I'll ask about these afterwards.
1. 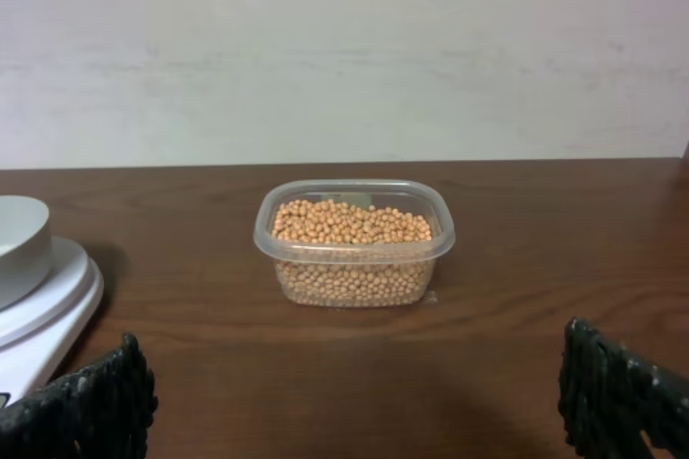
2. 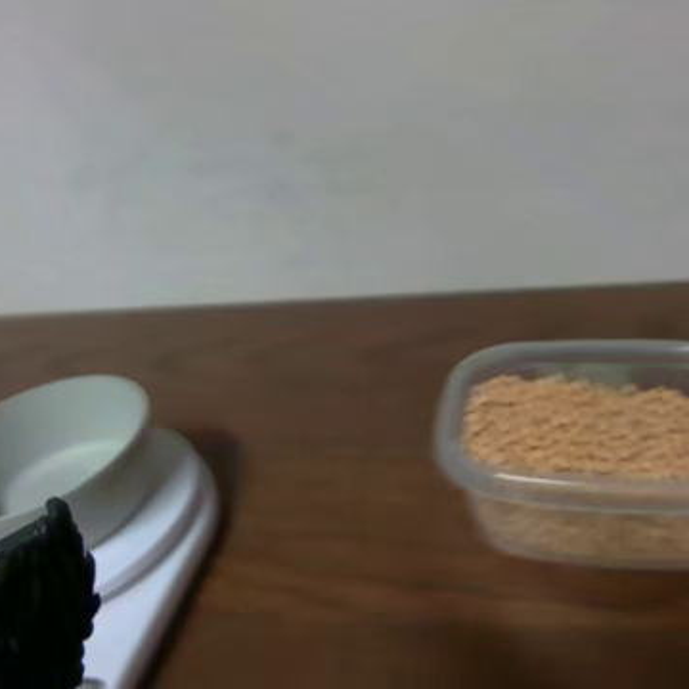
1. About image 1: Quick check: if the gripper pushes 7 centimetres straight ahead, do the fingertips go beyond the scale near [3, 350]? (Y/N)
N
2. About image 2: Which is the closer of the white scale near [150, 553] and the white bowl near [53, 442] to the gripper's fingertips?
the white scale
